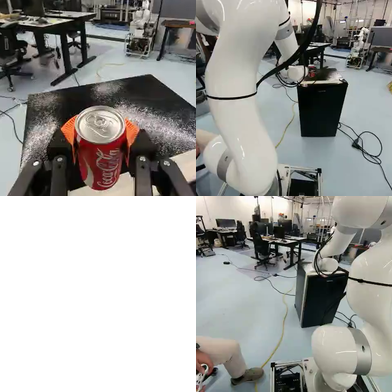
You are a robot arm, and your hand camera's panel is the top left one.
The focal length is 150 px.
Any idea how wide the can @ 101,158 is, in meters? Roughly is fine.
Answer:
That'd be about 0.04 meters.
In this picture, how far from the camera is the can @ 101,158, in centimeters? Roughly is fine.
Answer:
Approximately 16 centimeters.
